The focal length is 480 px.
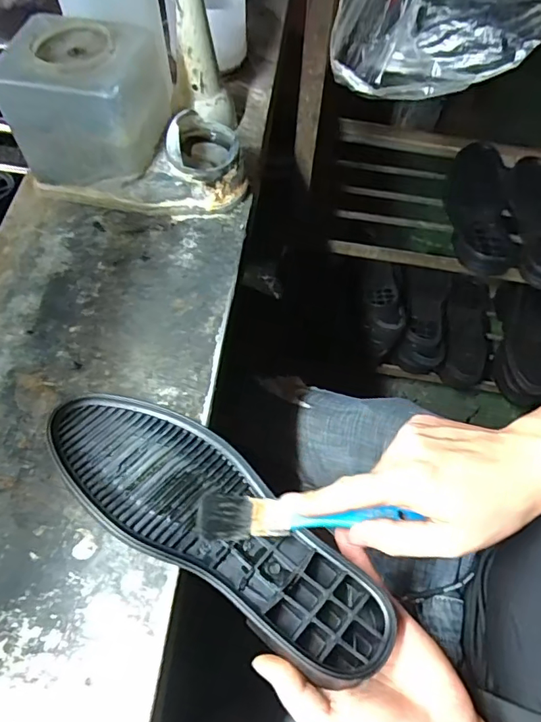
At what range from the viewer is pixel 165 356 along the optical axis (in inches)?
16.22

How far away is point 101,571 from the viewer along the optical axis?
326 millimetres

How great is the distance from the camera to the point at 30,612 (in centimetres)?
31.3

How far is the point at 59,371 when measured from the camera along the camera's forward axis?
400 millimetres

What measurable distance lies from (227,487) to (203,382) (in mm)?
92

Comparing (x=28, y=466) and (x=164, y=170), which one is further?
(x=164, y=170)

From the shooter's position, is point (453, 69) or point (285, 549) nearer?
point (285, 549)

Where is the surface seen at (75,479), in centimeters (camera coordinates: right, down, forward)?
(-13.9, 8.5, 34.0)

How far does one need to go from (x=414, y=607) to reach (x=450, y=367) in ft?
2.334

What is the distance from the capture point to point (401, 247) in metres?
0.796

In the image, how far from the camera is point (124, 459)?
35.7 cm

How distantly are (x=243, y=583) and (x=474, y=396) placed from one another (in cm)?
95.9

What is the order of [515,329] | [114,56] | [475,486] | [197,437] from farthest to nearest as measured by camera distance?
[515,329], [114,56], [197,437], [475,486]

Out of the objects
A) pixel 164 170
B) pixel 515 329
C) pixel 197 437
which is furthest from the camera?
pixel 515 329

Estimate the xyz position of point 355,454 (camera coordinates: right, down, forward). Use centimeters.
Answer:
(9.7, 10.8, 54.2)

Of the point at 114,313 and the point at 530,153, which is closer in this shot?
the point at 114,313

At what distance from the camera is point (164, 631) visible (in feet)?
1.015

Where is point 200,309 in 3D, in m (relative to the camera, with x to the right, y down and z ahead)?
(-0.062, -0.045, 0.436)

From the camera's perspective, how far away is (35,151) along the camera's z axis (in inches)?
18.23

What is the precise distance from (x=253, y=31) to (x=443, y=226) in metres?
0.410

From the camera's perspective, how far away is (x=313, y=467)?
565 mm

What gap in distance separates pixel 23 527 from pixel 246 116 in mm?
480

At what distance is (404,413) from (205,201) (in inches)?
12.39
